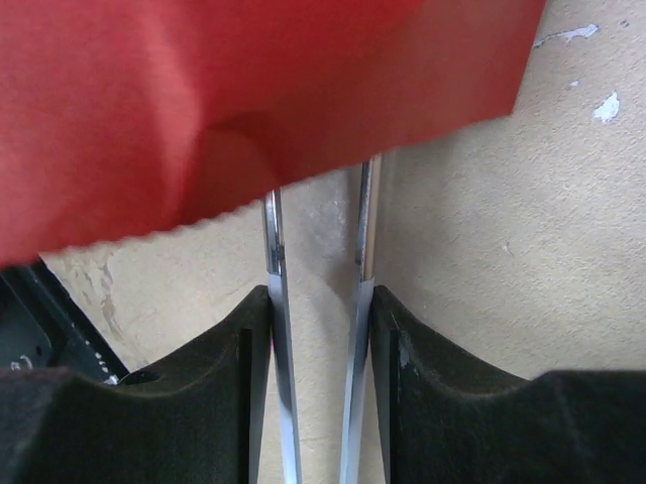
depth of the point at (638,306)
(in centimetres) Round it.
Around 12 cm

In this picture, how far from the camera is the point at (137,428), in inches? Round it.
Around 2 in

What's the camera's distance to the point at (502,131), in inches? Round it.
Around 5 in

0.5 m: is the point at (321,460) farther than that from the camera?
No

